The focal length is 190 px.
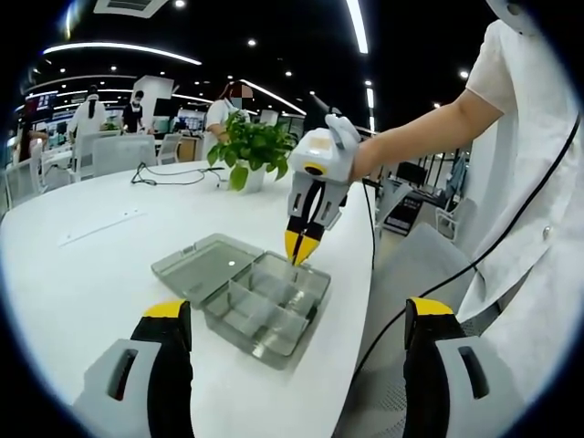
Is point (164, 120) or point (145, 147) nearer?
point (145, 147)

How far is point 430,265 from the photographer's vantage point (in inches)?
9.49

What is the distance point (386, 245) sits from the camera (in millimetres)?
2264

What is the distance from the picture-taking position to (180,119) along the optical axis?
3.892m

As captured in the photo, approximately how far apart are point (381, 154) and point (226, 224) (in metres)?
0.383

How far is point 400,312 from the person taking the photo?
0.213 meters

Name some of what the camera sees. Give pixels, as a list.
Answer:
- box (220, 315)

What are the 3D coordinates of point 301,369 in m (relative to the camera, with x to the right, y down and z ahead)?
(0.006, 0.175, 0.172)

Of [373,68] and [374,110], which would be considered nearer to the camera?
[373,68]

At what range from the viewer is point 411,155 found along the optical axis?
0.257 m

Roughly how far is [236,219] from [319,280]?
30.3 cm

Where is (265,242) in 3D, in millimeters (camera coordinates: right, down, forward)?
(-70, 55, 424)

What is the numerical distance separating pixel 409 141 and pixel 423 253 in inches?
7.39

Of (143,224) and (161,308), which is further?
(143,224)

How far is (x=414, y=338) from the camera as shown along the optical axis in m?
0.066

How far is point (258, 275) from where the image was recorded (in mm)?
295

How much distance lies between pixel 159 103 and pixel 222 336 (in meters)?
3.806

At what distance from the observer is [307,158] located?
20.4 centimetres
